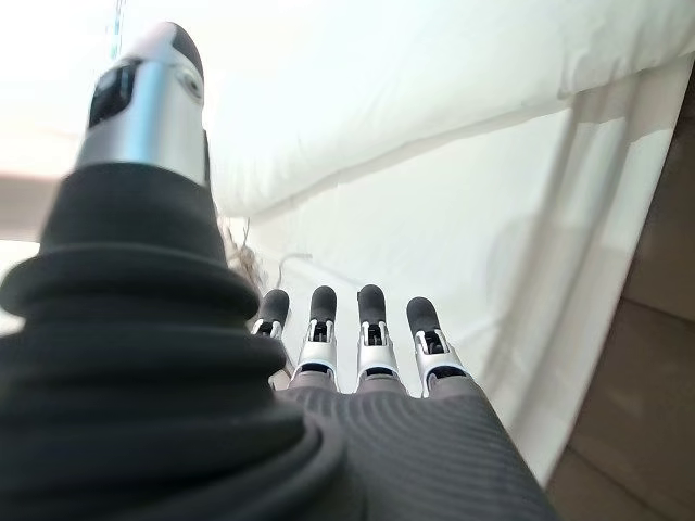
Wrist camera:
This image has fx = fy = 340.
Camera-to-spot at pixel (x=623, y=87) range?
Options: 236 mm | 330 mm
330 mm
What's the distance from my viewpoint to the spot at pixel (x=419, y=173)?
Options: 471 mm | 255 mm
471 mm
How much distance separates the camera from the spot at pixel (x=496, y=83)?
Options: 346 mm | 183 mm | 653 mm
346 mm
